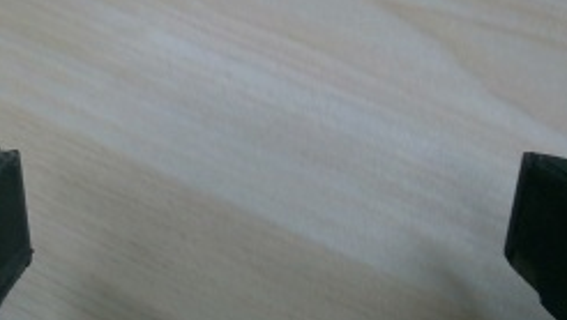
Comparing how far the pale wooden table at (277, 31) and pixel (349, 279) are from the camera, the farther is the pale wooden table at (277, 31).
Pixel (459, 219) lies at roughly 119 mm from the camera.
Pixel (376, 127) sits 126 mm from the camera.
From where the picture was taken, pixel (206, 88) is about 127 mm away.
